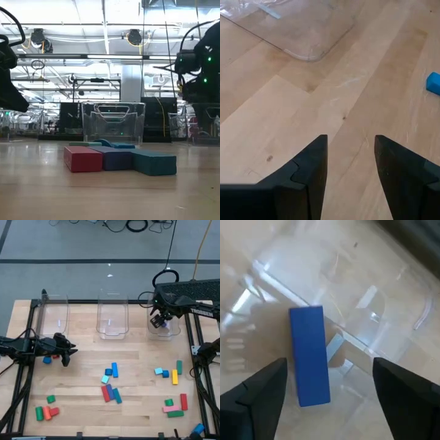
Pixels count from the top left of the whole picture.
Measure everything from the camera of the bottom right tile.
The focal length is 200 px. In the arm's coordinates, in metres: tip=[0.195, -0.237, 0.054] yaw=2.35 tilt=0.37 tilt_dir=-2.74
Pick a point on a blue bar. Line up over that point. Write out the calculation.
Blue bar: at (310, 355)
Going straight down, the gripper lands at: (319, 356)
Offset right in the picture ≈ -0.007 m
Offset up in the picture ≈ 0.001 m
Picture right, in the arm's axes = (cos(yaw), sin(yaw)) = (cos(2.35), sin(2.35)) = (-0.703, 0.711)
Picture up, in the arm's axes = (-sin(yaw), cos(yaw)) = (-0.711, -0.703)
Move = offset right × picture right + offset up × picture up = -0.007 × (-0.703, 0.711) + 0.001 × (-0.711, -0.703) = (0.004, -0.006) m
New position = tip + move = (0.195, -0.237) + (0.004, -0.006) = (0.199, -0.243) m
Length of the move = √(0.004² + (-0.006)²) = 0.007 m
Lined up to begin with (within 0.02 m)? 0.007 < 0.02, so yes
